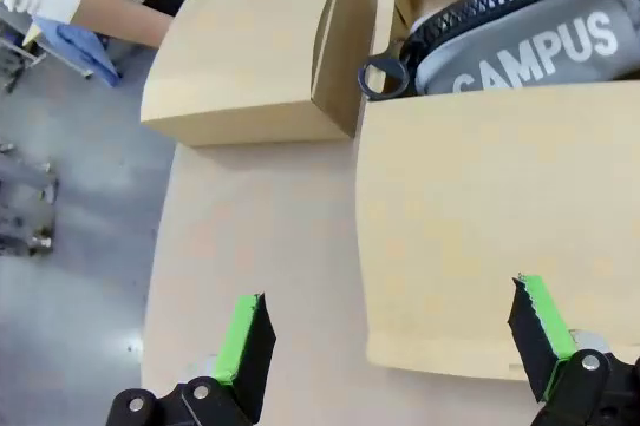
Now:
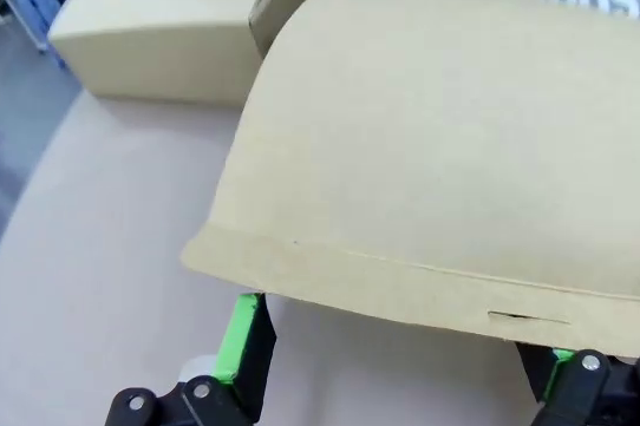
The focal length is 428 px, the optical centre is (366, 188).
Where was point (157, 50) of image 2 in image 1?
[240, 118]
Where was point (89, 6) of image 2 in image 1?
[166, 91]
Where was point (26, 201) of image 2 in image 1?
[162, 244]
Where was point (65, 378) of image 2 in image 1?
hidden
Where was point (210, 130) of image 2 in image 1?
[296, 161]
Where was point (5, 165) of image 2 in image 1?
[88, 190]
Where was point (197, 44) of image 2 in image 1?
[271, 112]
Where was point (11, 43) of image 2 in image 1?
[54, 77]
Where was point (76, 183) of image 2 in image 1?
[202, 222]
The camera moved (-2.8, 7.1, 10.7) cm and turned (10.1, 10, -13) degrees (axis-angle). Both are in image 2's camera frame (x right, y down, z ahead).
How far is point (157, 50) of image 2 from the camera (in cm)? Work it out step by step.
In image 1: (240, 118)
Lens distortion: too large to triangulate
Estimated depth ≈ 28.5 cm
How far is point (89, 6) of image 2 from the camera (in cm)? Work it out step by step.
In image 1: (166, 91)
Lens distortion: too large to triangulate
Estimated depth ≈ 29.7 cm
